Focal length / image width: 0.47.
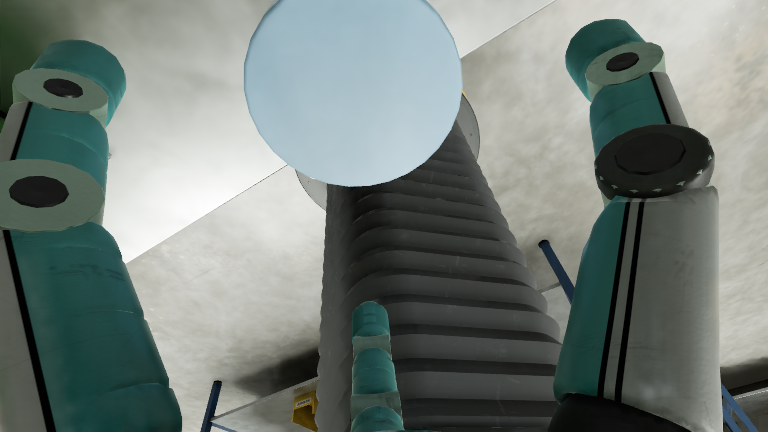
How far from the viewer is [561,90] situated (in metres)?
1.261

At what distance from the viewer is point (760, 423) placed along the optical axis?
295.3 centimetres

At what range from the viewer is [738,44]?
1.207 m

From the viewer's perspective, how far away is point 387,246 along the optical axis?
527 mm

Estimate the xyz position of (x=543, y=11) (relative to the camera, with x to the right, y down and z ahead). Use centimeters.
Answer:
(46.7, -59.8, 109.4)

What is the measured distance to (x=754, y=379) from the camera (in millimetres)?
3069

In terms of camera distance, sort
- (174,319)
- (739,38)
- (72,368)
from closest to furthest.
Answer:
(72,368) → (739,38) → (174,319)

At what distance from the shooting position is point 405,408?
35.7cm

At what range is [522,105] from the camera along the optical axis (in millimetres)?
1285

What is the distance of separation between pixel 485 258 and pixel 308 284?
1403 millimetres

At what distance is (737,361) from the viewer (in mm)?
2810

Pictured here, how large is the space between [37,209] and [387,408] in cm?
11.1

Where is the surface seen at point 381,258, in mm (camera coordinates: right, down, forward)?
(-3, 57, 503)

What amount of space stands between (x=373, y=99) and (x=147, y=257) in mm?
1766

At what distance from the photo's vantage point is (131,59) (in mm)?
255

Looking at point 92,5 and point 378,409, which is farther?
point 92,5

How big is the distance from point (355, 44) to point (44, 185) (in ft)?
0.434

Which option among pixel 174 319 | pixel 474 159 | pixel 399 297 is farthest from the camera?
pixel 174 319

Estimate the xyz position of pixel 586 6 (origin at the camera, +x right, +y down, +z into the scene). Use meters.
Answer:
(0.593, -0.613, 1.094)

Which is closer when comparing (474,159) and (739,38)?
(474,159)

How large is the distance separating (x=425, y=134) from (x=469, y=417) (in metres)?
0.288

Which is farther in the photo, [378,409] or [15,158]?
[378,409]

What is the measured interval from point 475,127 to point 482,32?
0.815 metres
